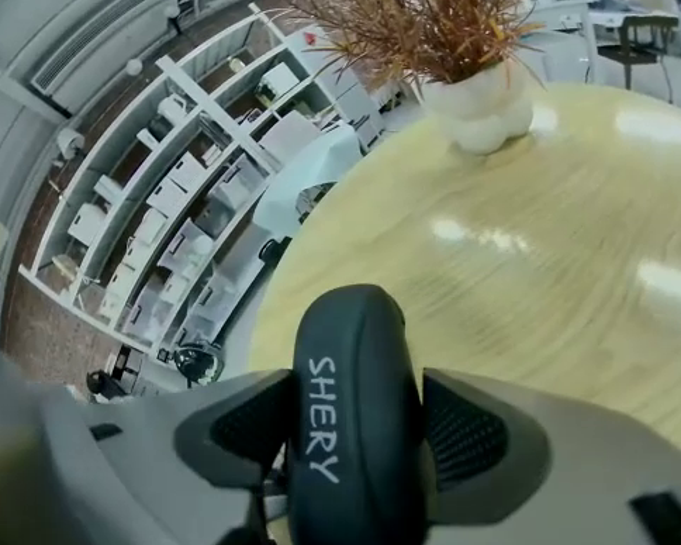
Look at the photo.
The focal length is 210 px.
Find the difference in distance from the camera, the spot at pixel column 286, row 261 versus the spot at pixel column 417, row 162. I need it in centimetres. ~8.3 cm.
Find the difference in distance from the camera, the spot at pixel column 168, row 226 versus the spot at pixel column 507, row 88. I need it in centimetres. ~130.2 cm.
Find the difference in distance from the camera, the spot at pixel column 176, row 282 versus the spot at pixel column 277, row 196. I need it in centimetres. ~65.6 cm.
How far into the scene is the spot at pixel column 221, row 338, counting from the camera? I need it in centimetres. ~196.9 cm.
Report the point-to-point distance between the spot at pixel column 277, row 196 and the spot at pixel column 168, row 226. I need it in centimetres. ~122.3 cm.
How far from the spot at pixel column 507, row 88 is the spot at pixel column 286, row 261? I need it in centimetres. ~33.8 cm.
